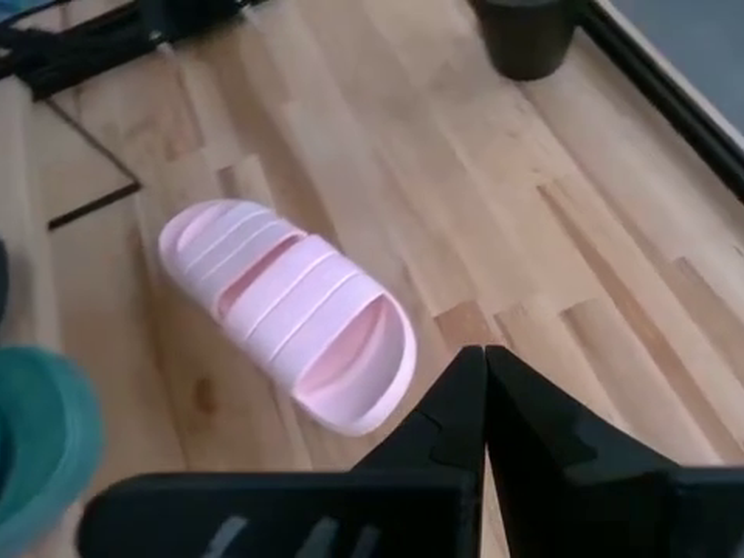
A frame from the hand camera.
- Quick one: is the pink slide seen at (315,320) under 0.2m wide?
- yes
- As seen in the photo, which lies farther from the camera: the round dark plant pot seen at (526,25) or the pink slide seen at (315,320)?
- the round dark plant pot
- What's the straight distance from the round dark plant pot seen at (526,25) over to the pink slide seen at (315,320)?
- 0.319m
